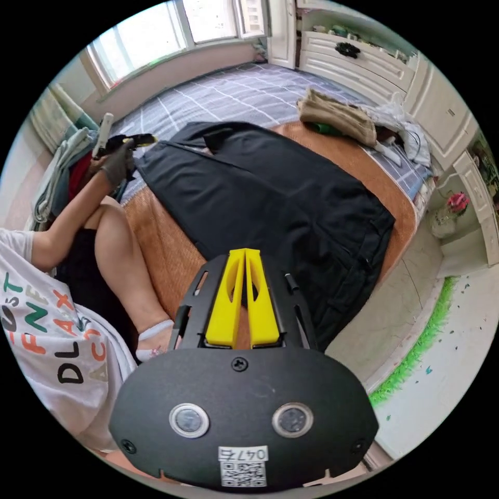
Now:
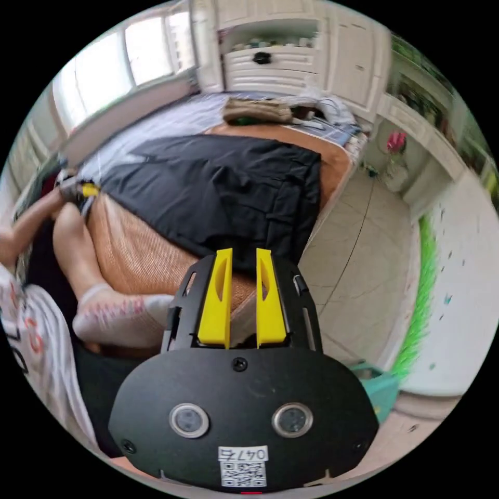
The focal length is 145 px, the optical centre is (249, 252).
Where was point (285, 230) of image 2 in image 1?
[337, 318]
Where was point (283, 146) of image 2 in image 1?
[364, 195]
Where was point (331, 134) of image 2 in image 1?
[406, 176]
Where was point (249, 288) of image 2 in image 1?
hidden
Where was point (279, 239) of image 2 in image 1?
[330, 325]
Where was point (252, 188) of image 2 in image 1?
[327, 263]
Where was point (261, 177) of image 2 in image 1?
[337, 245]
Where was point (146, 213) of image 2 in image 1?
[208, 249]
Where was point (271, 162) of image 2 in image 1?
[350, 221]
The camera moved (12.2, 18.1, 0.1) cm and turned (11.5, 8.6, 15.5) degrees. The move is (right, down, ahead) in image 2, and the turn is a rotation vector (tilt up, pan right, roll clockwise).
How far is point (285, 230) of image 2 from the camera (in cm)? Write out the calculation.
Same point in image 1: (337, 318)
Lens distortion: too large to triangulate
Depth ≈ 26.1 cm
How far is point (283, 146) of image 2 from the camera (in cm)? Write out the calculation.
Same point in image 1: (364, 195)
Lens distortion: too large to triangulate
Depth ≈ 40.4 cm
